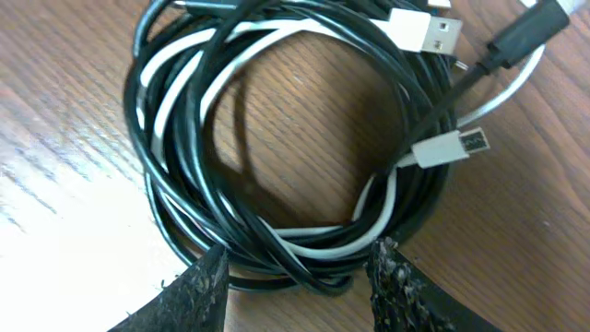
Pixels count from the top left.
(1) does the surface at x=146, y=273 sit further than 10 in away from the lens
(yes/no)
Solution: No
(2) Checking: how far is the surface at x=358, y=30 from my camera right now? (in inches) Roughly is fine.
Solution: 5
(3) Let me know the depth of the surface at x=60, y=141. (in inches) Roughly is fine.
Solution: 4
(4) Measure how far the surface at x=60, y=141 and the surface at x=303, y=245 are from each other. (in inches) Roughly is fine.
Solution: 4
(5) I need to know which of the surface at x=303, y=245 and the surface at x=450, y=301 is farther from the camera.
Solution: surface at x=303, y=245
